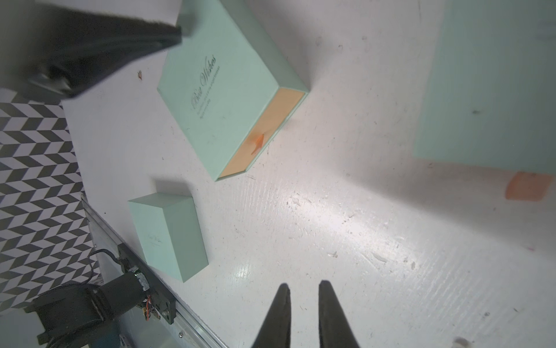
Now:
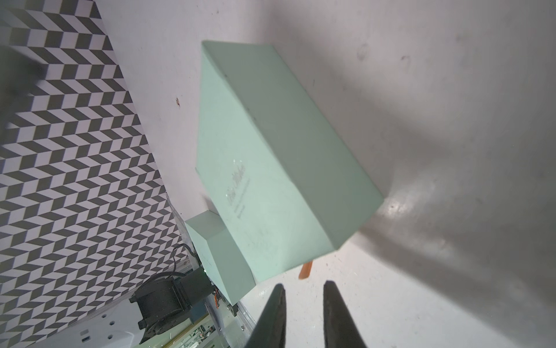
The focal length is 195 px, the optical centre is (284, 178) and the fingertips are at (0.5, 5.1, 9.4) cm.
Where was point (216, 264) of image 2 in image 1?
[170, 237]
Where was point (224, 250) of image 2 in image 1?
[178, 223]
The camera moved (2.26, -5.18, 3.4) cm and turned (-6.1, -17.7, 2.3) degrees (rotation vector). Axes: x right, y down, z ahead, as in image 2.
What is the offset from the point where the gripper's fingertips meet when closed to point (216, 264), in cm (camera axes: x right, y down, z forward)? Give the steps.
In image 1: (170, 237)
Lens distortion: small
Corrected for the turn = (170, 237) rotated by (6.1, 17.7, -2.3) degrees = (244, 212)
Disparity in y = 212 - 264 = -52 px
Pixels from centre = 212 - 178 = 34 px
Depth = (focal length * move down - pixels from centre * move ahead) / disparity = (195 * (-5.18) - 34 * 3.4) / (-52) = (-1010.1 - 115.6) / (-52) = -1125.7 / (-52) = 21.6 cm
Right of the camera ≈ -7.6 cm
Down from the camera ≈ 9.0 cm
Offset = (right, down, depth) - fingertips = (-7.6, 9.0, 21.6) - (0.5, 5.1, 9.4) = (-8.1, 3.9, 12.2) cm
Would the fingertips close on that exact spot? no
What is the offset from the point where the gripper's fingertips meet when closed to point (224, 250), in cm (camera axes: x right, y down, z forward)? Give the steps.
In image 1: (178, 223)
Lens distortion: small
Corrected for the turn = (178, 223) rotated by (6.1, 17.7, -2.3) degrees = (249, 201)
Disparity in y = 201 - 250 = -49 px
Pixels from centre = 201 - 178 = 23 px
Depth = (focal length * move down - pixels from centre * move ahead) / disparity = (195 * (-5.18) - 23 * 3.4) / (-49) = (-1010.1 - 78.2) / (-49) = -1088.3 / (-49) = 22.2 cm
Right of the camera ≈ -6.9 cm
Down from the camera ≈ 7.7 cm
Offset = (right, down, depth) - fingertips = (-6.9, 7.7, 22.2) - (0.5, 5.1, 9.4) = (-7.4, 2.6, 12.8) cm
Would the fingertips close on that exact spot? no
